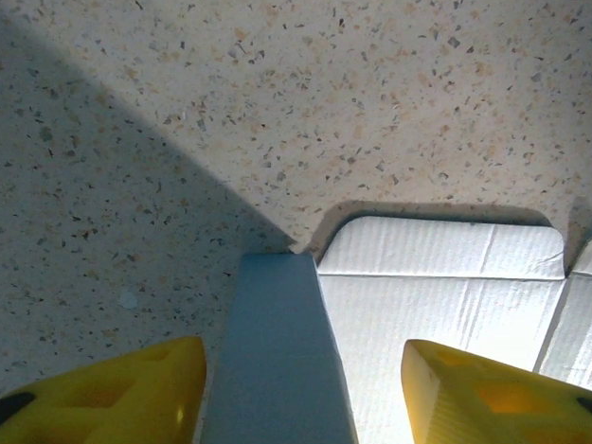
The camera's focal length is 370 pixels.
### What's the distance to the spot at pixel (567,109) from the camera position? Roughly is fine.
155 millimetres

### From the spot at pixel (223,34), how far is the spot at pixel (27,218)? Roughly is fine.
100 millimetres

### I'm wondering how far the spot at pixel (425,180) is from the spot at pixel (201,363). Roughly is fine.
116 millimetres

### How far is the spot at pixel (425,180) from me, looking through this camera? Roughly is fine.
157 millimetres

